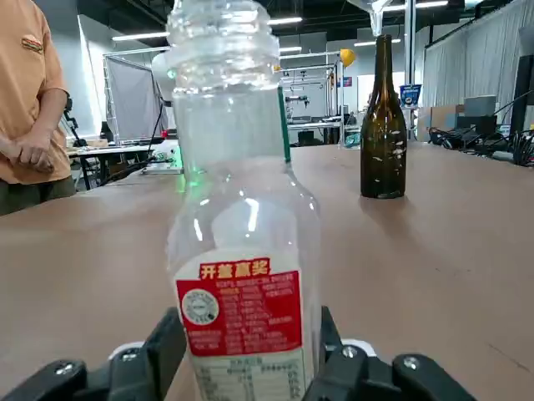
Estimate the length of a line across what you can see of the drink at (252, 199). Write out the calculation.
Actual size: about 4.8 cm
Endpoints: (184, 201), (313, 199)
Size in pixels = sqrt((313 - 184)^2 + (201 - 199)^2) = 129 px
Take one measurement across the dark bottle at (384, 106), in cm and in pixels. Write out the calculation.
Actual size: about 29.4 cm
Endpoints: (382, 198), (386, 35)
Size in pixels = sqrt((386 - 382)^2 + (198 - 35)^2) = 163 px
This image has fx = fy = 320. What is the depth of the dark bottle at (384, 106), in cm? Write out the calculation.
Distance = focal length * actual size / size in pixels = 320 * 29.4 / 163 = 57.7 cm
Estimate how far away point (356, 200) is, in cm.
62.2
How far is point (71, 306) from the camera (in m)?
0.32
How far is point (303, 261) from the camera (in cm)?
11.0
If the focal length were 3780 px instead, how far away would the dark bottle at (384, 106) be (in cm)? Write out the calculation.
Distance = focal length * actual size / size in pixels = 3780 * 29.4 / 163 = 681.8 cm
